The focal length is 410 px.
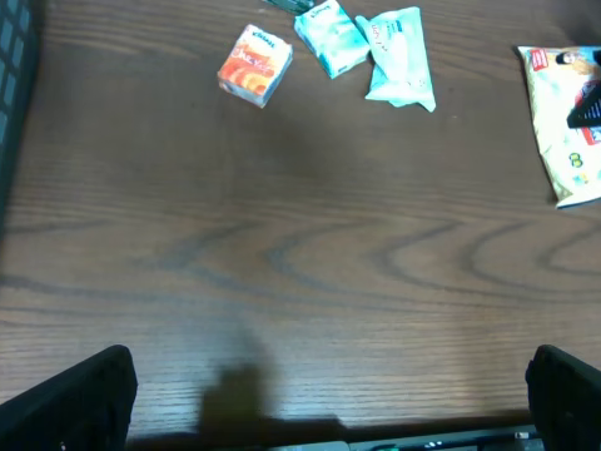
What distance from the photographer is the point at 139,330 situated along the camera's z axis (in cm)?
38.2

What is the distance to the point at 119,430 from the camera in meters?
0.10

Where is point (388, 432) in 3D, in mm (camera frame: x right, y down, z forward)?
(86, 201, 388)

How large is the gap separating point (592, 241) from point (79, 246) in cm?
55.6

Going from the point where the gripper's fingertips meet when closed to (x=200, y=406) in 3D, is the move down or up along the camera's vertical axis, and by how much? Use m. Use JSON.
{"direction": "down", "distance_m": 0.131}

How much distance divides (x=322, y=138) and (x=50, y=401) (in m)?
0.40

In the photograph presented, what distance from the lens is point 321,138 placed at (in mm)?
443

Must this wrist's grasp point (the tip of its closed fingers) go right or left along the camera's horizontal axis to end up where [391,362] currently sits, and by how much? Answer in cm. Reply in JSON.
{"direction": "right", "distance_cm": 8.6}

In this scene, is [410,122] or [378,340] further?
[410,122]

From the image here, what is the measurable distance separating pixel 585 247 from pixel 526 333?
0.433 ft

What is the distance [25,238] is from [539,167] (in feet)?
1.81

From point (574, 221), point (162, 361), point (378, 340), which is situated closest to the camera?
point (162, 361)

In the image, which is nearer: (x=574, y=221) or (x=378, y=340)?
(x=378, y=340)

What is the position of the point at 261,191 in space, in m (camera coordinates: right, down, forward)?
(-0.040, -0.035, 0.422)

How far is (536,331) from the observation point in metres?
0.43

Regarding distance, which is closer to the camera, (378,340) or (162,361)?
(162,361)

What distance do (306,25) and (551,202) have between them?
0.35 meters

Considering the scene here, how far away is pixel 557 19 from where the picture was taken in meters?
0.52

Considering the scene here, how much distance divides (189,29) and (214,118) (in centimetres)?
10.8

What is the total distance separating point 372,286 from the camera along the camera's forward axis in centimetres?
41.6

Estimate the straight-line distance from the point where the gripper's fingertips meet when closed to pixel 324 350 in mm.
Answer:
315

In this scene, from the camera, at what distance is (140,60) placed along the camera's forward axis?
437mm

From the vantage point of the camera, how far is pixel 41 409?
0.07 metres

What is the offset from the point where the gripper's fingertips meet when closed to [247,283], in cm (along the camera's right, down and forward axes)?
(-5.6, 2.3, 30.7)

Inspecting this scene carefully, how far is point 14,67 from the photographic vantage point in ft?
1.26

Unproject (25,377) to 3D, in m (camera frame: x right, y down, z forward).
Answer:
(-0.237, 0.131, 0.363)

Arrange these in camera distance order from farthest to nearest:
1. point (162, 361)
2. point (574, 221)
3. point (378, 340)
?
point (574, 221), point (378, 340), point (162, 361)
